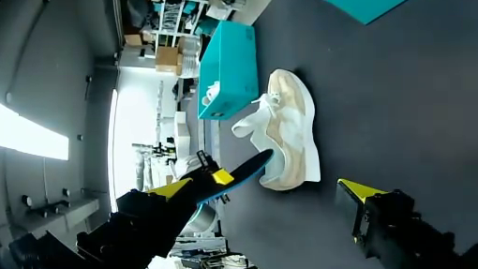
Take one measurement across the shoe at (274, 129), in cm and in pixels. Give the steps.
Physical size ≈ 16.5 cm
Edges: (234, 133), (311, 127)
Size in pixels = √((311 - 234)² + (133 - 127)²) = 77 px
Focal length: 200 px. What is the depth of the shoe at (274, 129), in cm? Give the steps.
Depth = focal length × physical size / size in pixels = 200 × 16.5 / 77 = 42.9 cm
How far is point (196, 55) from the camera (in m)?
2.873
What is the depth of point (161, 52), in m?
2.636
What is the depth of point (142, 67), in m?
4.392
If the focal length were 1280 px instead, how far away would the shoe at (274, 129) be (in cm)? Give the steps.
Depth = focal length × physical size / size in pixels = 1280 × 16.5 / 77 = 274.3 cm
